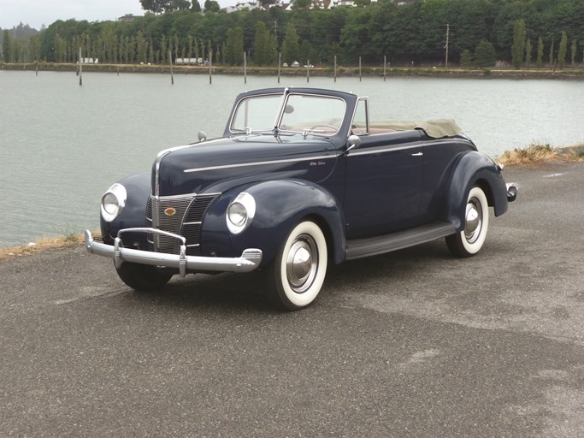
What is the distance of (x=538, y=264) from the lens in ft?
27.0

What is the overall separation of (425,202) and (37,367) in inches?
173

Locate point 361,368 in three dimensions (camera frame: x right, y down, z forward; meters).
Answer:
(0.44, 0.96, 5.30)

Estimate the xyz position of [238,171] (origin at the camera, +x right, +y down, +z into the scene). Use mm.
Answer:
(-435, -383, 6664)

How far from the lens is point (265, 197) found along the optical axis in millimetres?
6355

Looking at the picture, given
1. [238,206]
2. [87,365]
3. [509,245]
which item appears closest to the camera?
[87,365]

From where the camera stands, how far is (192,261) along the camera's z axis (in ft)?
20.4

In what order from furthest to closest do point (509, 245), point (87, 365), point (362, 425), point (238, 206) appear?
1. point (509, 245)
2. point (238, 206)
3. point (87, 365)
4. point (362, 425)

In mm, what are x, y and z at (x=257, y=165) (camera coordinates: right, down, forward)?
(-281, -438, 6770)

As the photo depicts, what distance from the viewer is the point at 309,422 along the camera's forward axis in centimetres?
446

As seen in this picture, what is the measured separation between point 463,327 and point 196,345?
6.56 ft

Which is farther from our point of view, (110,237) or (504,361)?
(110,237)

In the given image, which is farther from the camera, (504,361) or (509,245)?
(509,245)

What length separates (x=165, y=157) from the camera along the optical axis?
662cm

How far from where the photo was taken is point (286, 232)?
6.35 meters

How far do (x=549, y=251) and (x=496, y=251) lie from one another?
0.55 metres

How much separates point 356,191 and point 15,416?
387 cm

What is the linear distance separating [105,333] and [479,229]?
4507 millimetres

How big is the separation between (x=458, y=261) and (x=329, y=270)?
4.77 ft

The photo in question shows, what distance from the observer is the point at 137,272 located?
282 inches

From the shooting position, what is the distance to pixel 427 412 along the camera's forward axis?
4.60m

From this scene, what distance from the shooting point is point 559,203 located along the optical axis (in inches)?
479

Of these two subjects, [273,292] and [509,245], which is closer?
[273,292]
